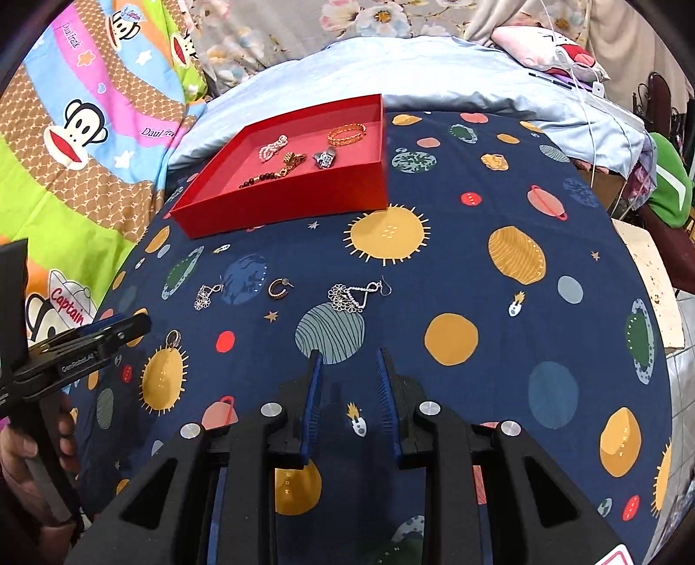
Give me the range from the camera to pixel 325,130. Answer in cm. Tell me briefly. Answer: 38.1 centimetres, roughly.
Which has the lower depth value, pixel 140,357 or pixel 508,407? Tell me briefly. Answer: Should be pixel 508,407.
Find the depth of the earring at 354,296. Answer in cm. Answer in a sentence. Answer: It's 19.1 centimetres away.
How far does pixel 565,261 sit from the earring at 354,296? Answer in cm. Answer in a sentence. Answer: My estimate is 17.5 centimetres.
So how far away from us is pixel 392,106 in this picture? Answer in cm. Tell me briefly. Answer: About 37.3 centimetres from the camera.
